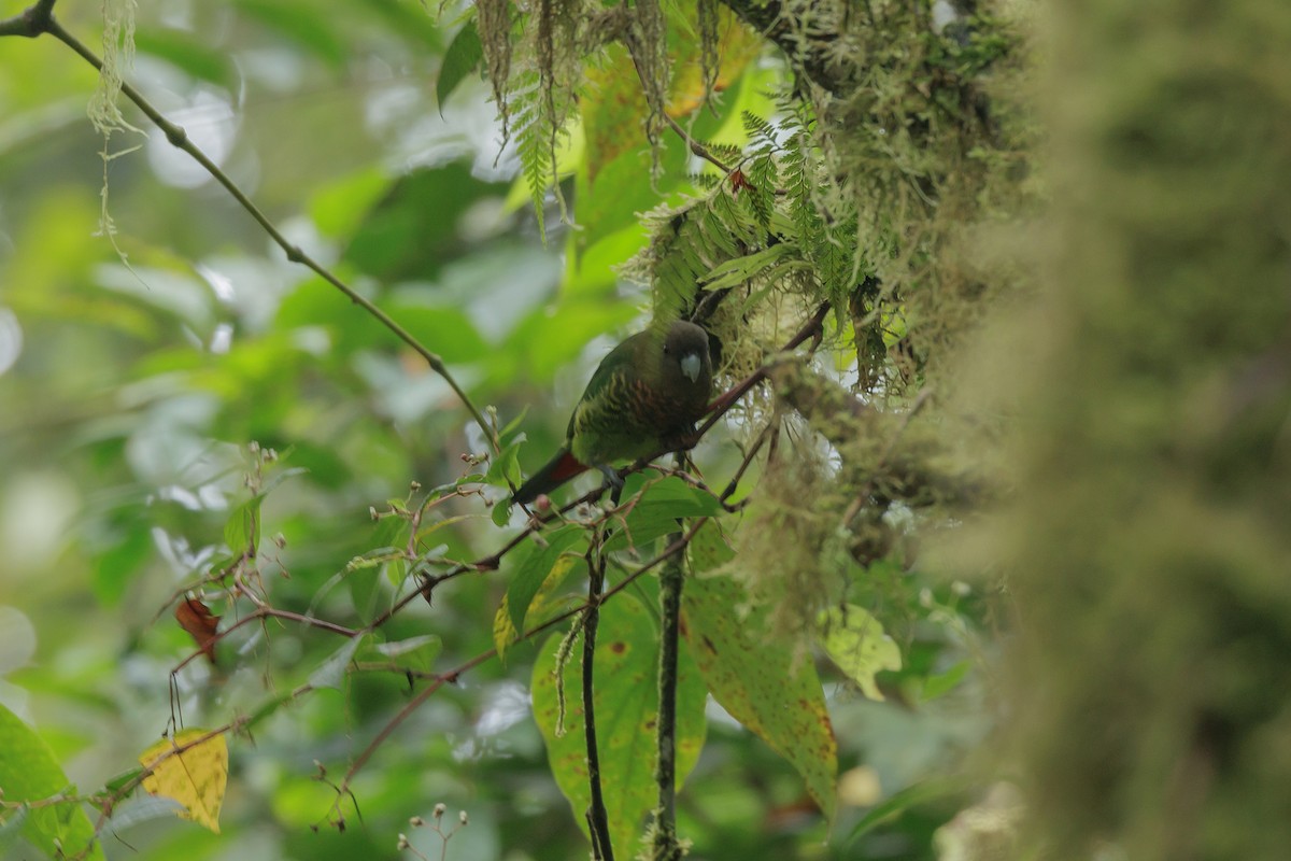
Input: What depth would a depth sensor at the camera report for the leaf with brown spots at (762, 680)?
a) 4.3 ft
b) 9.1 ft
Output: a
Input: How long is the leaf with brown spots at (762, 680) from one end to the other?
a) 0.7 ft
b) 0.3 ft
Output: a
